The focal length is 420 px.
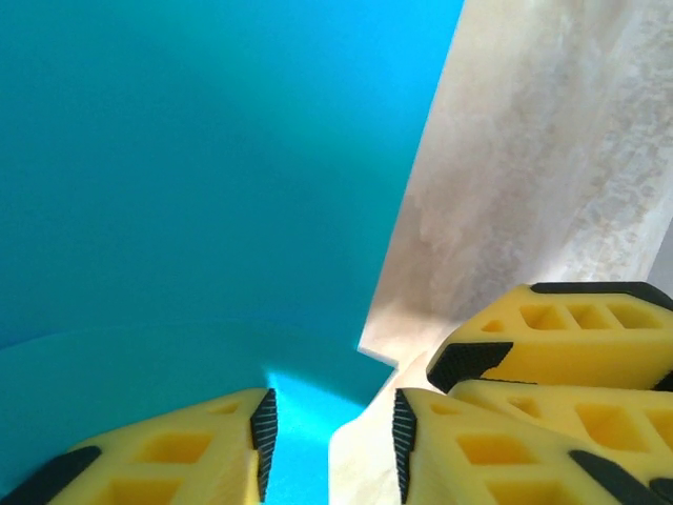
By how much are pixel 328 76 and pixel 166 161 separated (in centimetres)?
3.3

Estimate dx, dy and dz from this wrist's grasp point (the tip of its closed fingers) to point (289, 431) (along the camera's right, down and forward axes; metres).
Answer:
(-0.010, 0.008, 0.006)

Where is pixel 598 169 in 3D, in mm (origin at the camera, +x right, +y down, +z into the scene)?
(132, -42, 201)

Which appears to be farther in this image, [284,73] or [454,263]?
[454,263]

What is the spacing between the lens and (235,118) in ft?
0.214

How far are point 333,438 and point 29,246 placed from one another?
95mm

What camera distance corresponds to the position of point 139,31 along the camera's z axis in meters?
0.053

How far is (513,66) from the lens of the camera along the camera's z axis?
0.380 feet

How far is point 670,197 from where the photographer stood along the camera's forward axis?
372 millimetres

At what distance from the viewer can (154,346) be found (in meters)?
0.069

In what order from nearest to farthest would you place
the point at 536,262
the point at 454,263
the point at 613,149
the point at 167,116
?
the point at 167,116 → the point at 454,263 → the point at 536,262 → the point at 613,149

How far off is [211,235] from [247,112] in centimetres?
2.1

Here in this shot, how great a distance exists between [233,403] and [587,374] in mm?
86

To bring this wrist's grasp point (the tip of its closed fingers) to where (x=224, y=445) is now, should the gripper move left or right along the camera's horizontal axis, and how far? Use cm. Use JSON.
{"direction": "left", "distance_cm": 1.7}

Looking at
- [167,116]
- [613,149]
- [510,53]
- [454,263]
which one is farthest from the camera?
[613,149]

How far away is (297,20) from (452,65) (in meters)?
0.047

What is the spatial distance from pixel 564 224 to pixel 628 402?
0.430 feet

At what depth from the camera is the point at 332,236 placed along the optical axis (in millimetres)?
90

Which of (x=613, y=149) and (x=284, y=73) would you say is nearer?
(x=284, y=73)

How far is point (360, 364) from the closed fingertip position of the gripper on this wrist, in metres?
0.019

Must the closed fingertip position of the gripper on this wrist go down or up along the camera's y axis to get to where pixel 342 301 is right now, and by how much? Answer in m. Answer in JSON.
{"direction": "up", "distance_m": 0.023}

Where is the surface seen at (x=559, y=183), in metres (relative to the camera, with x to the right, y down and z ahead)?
(0.097, -0.030, 0.172)

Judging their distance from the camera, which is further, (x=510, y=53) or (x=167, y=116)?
(x=510, y=53)

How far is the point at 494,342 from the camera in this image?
3.89 inches

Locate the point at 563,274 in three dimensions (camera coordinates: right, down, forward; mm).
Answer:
(125, 10, 220)

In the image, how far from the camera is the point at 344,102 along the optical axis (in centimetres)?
7.9

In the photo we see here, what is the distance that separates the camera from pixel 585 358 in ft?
0.327
